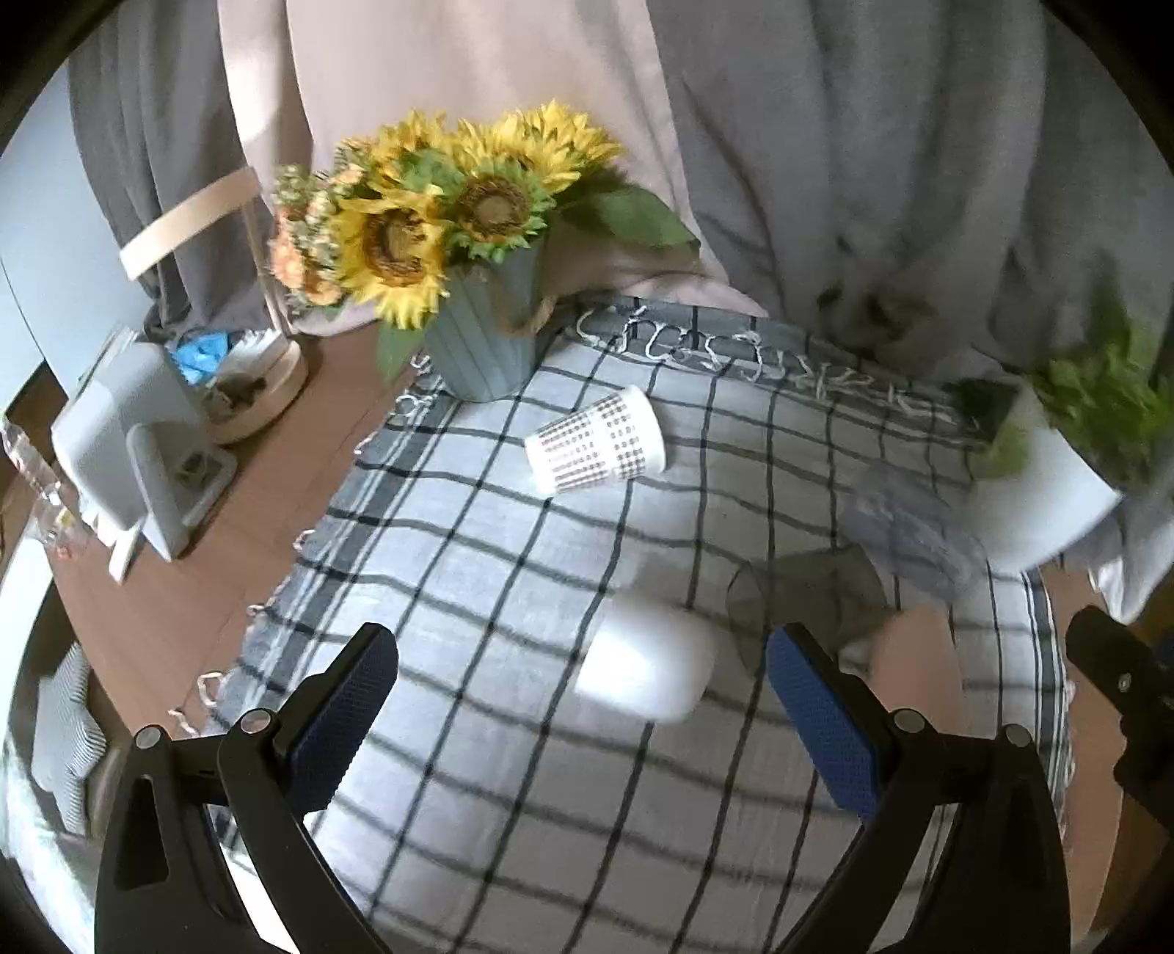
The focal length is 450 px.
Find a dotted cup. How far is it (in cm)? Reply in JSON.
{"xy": [596, 449], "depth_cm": 31.9}
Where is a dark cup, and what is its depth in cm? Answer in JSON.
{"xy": [803, 602], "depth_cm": 27.4}
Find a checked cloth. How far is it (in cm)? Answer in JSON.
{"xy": [477, 770], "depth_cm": 23.4}
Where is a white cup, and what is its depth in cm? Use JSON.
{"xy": [649, 671], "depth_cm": 21.7}
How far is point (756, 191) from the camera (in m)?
0.31
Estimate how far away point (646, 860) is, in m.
0.20
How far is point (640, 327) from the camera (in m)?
0.46
